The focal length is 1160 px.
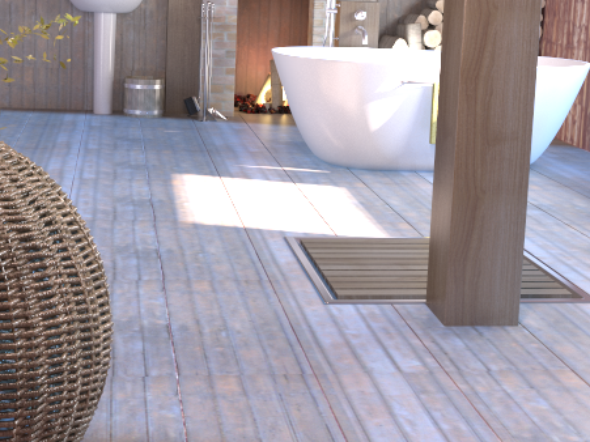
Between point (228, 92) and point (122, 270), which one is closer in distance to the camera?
point (122, 270)

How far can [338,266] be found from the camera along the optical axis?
4537 millimetres

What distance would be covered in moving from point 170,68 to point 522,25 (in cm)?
548

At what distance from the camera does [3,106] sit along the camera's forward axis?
883 cm

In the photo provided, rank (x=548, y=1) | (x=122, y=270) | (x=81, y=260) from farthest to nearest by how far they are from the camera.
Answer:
(x=548, y=1) > (x=122, y=270) > (x=81, y=260)

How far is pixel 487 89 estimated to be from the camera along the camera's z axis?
370 cm

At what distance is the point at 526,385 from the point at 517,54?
3.49 feet

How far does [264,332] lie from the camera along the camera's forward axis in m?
3.72

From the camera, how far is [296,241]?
4.95 meters

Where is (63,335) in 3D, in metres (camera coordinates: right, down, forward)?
(-0.48, 0.23, 2.43)

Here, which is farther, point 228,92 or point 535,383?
point 228,92

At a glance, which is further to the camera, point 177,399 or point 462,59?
point 462,59

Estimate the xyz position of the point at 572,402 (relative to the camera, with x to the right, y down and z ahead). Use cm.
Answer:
(77, 50, 323)

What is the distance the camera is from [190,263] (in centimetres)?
452

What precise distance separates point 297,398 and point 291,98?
3847 millimetres

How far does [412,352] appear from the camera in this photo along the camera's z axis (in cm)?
359

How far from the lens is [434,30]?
28.5 feet

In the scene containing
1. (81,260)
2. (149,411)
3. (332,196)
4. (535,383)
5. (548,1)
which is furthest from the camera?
(548,1)

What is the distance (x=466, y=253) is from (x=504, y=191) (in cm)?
24

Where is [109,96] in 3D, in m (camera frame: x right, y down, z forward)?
(-1.39, -0.94, 8.69)

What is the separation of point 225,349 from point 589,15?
5.26m

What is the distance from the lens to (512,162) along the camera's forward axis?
12.4 feet

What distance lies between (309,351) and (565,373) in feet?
2.51
